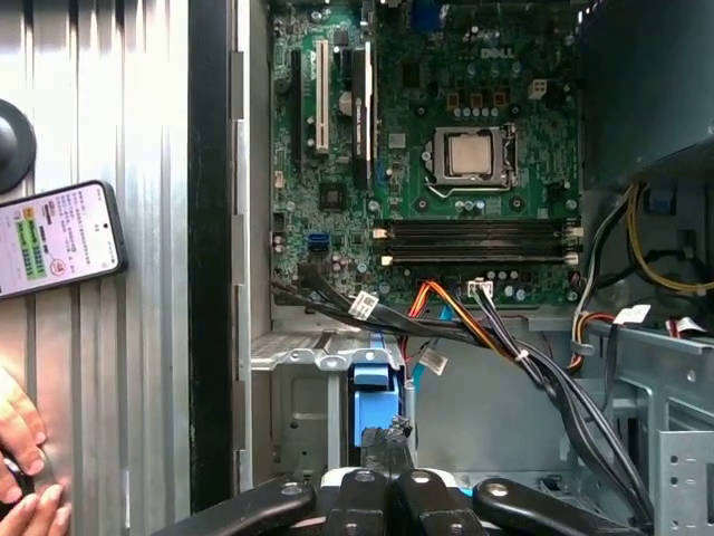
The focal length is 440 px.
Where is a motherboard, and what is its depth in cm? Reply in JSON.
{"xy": [425, 117], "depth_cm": 35.1}
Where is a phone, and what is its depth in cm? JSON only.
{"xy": [60, 235], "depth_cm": 36.2}
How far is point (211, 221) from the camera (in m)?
0.196
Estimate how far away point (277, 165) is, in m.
0.354
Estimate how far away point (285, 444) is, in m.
0.363
